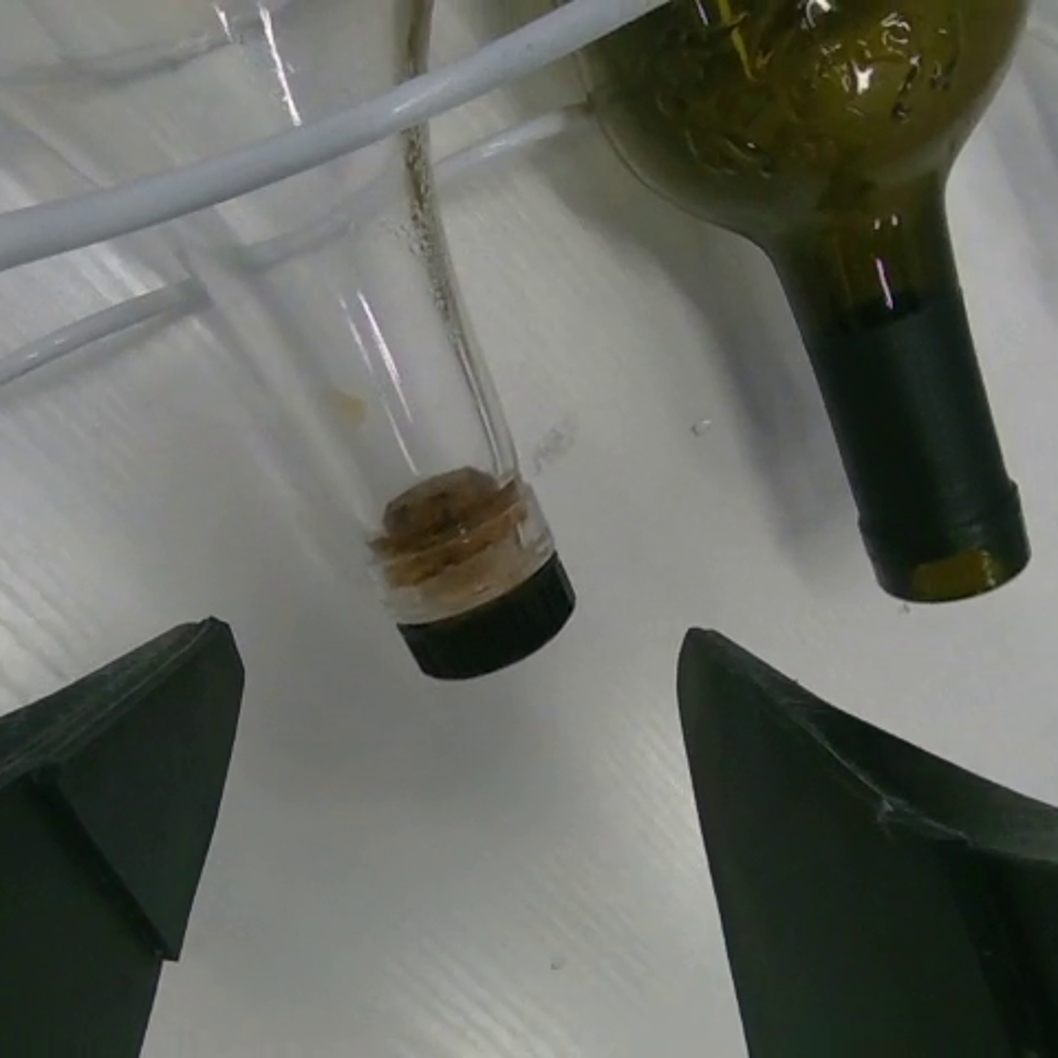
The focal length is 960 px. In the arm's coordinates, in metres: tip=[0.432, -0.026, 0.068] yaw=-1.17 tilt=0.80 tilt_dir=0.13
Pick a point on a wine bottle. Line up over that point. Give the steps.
Wine bottle: at (792, 109)
Going straight down, the gripper lands at: (454, 646)
Error right in the image ≈ 0.053 m
Error up in the image ≈ 0.083 m
Image right, in the arm's axes = (cos(yaw), sin(yaw)) = (cos(-1.17), sin(-1.17)) = (0.390, -0.921)
Image up, in the arm's axes = (-sin(yaw), cos(yaw)) = (0.921, 0.390)
Move = error right × image right + error up × image up = 0.053 × (0.390, -0.921) + 0.083 × (0.921, 0.390) = (0.097, -0.016) m
Target = tip + move = (0.432, -0.026) + (0.097, -0.016) = (0.529, -0.042) m
Length of the move = √(0.097² + (-0.016)²) = 0.098 m
Lined up already (within 0.02 m)? 0.098 ≥ 0.02, so no
